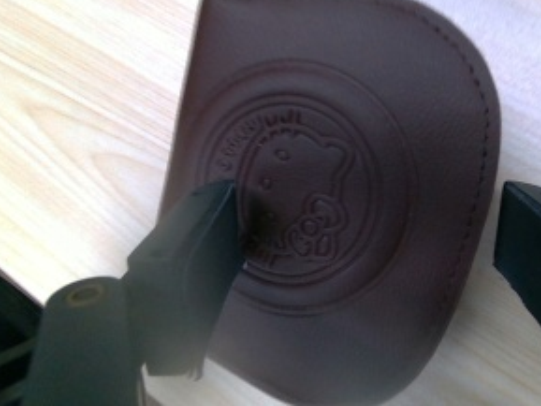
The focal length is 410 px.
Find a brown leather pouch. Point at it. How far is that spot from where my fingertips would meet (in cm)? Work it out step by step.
Where the fingertips would meet: pixel (362, 204), depth ≈ 11.2 cm
Brown leather pouch: pixel (341, 109), depth ≈ 9.6 cm
Forward = object depth − fingertip depth = 9.6 − 11.2 = -1.6 cm
Right of the fingertips ≈ -0.6 cm
Down from the fingertips ≈ -2.4 cm
Straight-line distance = √(forward² + right² + down²) = √((-1.6)² + (-0.6)² + (-2.4)²) = 2.9 cm
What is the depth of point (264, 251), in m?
0.105
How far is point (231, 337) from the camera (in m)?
0.111
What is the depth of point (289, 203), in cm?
10.2
